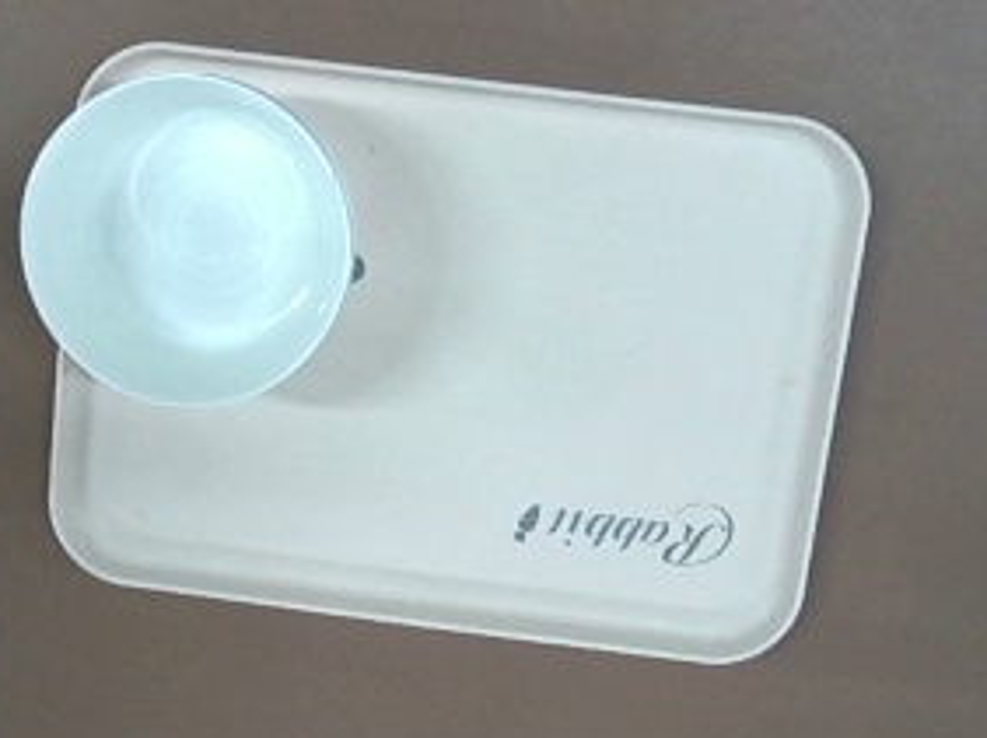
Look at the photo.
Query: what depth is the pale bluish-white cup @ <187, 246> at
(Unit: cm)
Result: 52.5 centimeters
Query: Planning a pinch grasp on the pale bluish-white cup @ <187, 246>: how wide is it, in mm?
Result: 118 millimeters
